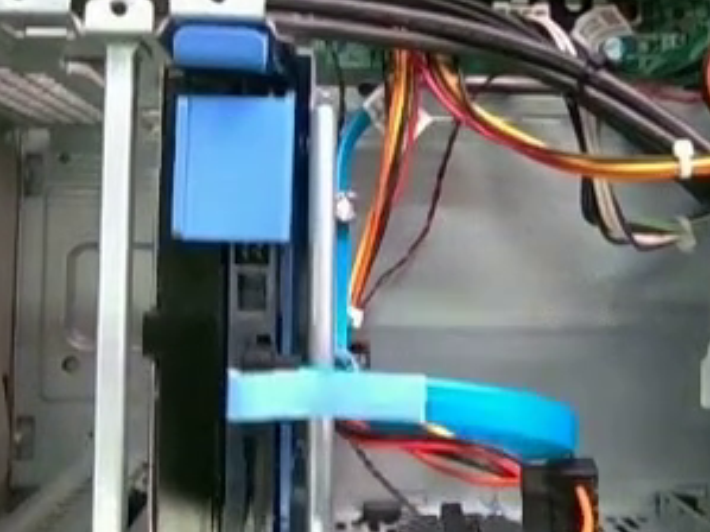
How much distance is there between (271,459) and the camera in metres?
0.181

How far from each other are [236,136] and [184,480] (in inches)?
2.52

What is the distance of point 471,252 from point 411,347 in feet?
0.129

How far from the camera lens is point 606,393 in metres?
0.334

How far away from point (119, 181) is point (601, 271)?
0.680ft

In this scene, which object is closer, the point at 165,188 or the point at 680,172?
the point at 165,188

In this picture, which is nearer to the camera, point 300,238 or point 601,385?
point 300,238

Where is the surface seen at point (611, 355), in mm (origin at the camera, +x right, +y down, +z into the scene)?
(92, 31, 334)

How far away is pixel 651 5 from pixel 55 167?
0.213 m

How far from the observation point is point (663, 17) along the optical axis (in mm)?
317

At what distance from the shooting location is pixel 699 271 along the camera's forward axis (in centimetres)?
33.5

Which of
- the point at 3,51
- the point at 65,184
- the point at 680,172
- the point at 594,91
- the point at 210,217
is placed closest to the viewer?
the point at 210,217

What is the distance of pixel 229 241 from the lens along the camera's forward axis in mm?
176

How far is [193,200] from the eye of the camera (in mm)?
173

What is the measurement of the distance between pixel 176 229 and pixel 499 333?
183 millimetres

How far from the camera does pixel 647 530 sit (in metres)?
0.310

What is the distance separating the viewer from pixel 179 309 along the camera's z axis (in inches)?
6.96

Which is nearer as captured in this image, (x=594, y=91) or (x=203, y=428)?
(x=203, y=428)

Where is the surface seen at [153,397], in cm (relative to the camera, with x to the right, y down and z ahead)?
(-3.7, 2.4, 17.8)

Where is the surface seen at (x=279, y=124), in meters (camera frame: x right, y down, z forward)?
(-0.014, -0.026, 0.173)

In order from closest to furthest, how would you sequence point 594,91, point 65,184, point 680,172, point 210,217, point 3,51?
point 210,217
point 3,51
point 680,172
point 594,91
point 65,184

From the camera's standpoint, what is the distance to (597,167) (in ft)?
0.778

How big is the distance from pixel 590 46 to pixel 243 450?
19.4cm
